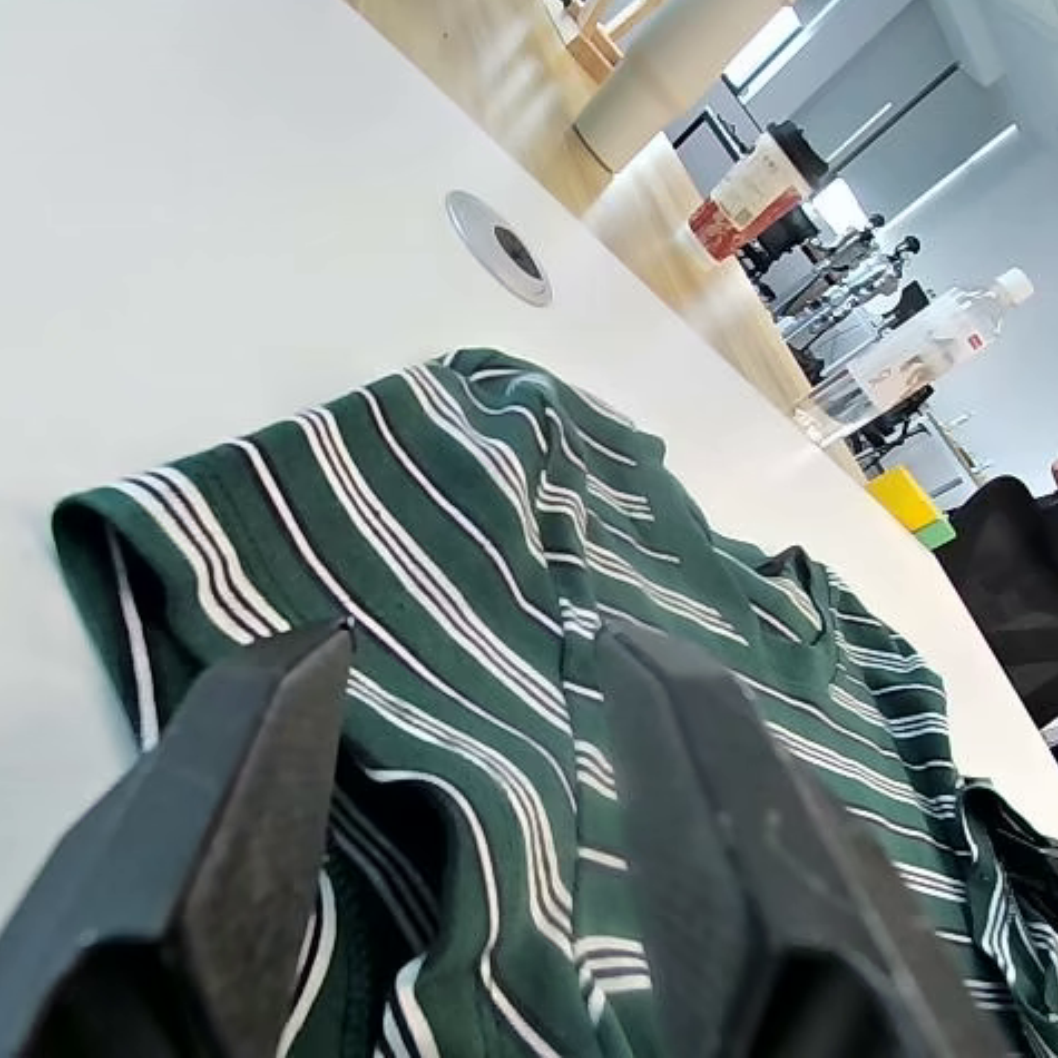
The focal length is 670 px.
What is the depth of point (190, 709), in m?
0.070
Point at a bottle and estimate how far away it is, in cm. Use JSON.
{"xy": [958, 324], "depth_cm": 58.1}
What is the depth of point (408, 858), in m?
0.109
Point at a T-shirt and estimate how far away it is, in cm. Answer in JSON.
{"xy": [468, 506], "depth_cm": 17.0}
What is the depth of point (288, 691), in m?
0.074
